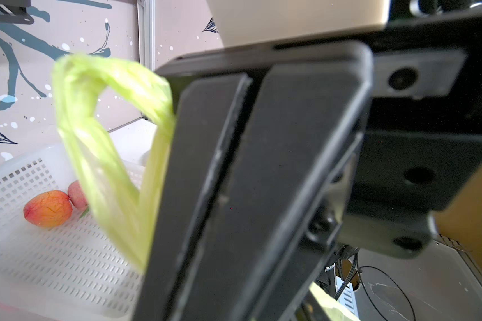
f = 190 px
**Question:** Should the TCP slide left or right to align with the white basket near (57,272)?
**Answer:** left

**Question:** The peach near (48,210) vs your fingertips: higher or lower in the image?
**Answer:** higher

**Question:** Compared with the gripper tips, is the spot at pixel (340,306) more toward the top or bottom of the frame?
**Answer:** bottom

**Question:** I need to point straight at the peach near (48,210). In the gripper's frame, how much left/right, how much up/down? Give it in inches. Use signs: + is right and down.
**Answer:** [-13.5, 5.6]

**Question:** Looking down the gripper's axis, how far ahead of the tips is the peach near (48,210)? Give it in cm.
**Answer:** 21.4

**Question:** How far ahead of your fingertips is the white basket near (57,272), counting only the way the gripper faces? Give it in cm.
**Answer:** 15.1

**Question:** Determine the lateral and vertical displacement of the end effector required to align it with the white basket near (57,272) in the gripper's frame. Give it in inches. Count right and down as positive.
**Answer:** [-12.0, 8.5]

